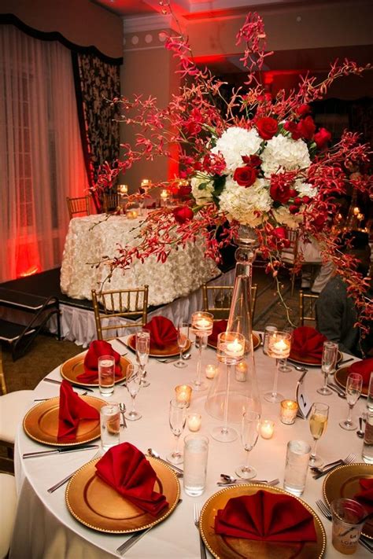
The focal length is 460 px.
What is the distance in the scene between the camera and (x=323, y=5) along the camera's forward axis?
19.1 ft

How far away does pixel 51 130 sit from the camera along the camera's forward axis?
5660 mm

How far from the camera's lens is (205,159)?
1.44 metres

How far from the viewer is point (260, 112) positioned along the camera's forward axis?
4.98 ft

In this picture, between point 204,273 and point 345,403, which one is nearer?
point 345,403

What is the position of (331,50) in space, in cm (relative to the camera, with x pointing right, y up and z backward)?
(193, 304, -616)

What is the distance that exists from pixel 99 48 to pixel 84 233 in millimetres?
3101

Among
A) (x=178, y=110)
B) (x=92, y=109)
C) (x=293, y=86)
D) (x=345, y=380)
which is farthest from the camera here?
(x=293, y=86)

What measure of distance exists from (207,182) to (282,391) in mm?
918

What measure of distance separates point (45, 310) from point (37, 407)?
2.52 metres

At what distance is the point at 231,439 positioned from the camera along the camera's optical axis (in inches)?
60.9

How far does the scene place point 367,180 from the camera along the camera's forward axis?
145 cm

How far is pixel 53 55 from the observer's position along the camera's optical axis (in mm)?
5453

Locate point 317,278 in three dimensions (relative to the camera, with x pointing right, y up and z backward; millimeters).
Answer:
(1602, 10, -5664)

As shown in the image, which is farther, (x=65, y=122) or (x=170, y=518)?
(x=65, y=122)

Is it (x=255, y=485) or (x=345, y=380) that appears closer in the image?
(x=255, y=485)

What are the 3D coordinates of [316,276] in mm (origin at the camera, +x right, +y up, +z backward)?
(1717, 42, -6109)

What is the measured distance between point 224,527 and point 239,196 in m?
0.92

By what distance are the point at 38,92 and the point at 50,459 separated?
4908mm

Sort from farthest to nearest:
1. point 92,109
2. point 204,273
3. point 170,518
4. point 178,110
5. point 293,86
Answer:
point 293,86 → point 92,109 → point 204,273 → point 178,110 → point 170,518

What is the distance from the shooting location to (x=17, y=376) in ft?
11.6

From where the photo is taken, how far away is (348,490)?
133cm

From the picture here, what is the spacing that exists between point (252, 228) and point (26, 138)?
14.7 feet
